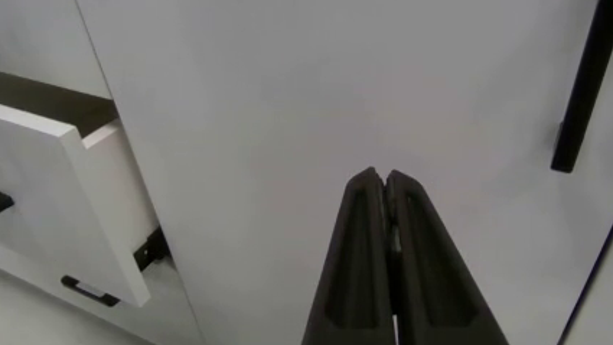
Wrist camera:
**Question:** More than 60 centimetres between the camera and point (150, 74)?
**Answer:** nope

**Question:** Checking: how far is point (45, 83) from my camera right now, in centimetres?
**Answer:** About 46.4 centimetres from the camera.

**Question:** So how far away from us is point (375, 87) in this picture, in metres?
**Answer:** 0.278 metres.

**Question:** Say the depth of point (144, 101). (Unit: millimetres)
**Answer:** Somewhere near 394 millimetres.

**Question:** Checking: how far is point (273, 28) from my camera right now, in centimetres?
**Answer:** It's 29.6 centimetres away.

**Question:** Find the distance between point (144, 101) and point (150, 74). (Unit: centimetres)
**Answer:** Somewhere around 3.1 centimetres.

